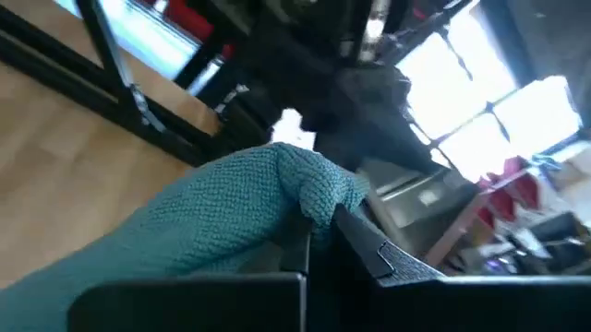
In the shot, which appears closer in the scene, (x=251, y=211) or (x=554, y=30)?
(x=251, y=211)

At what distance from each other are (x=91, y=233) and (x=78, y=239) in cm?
1.4

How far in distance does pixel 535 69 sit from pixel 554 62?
0.581 feet

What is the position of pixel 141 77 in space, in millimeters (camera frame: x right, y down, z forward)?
(-276, -159, 529)

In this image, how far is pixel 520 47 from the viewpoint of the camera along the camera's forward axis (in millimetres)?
3150

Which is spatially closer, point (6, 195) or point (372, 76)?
point (372, 76)

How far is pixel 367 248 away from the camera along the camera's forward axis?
0.229 feet

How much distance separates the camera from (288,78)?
0.829 feet

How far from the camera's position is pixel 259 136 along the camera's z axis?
44.6 centimetres

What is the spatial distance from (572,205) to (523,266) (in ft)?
4.43

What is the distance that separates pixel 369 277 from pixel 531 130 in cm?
463.4

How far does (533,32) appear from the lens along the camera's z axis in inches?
120.02

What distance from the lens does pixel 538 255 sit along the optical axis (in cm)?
269.9

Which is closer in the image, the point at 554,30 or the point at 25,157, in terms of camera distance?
the point at 25,157

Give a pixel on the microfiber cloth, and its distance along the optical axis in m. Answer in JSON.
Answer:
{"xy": [231, 212], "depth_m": 0.093}

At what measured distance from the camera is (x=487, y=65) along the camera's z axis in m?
3.30

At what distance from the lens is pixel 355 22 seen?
205 millimetres

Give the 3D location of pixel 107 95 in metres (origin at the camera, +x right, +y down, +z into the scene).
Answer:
(-0.264, -0.099, 0.413)
